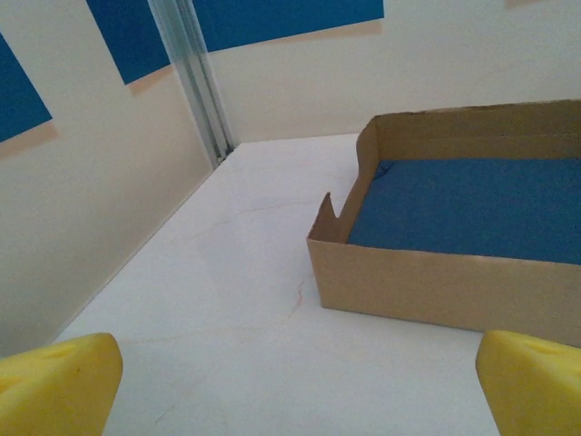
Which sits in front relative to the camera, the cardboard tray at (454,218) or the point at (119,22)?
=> cardboard tray at (454,218)
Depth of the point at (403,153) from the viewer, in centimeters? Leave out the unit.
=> 37.0
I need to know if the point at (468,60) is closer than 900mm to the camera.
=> Yes.
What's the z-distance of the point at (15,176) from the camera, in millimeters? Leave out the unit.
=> 310
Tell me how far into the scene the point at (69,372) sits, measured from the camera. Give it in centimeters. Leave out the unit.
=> 7.5
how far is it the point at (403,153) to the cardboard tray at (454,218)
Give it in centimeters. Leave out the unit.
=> 11.1
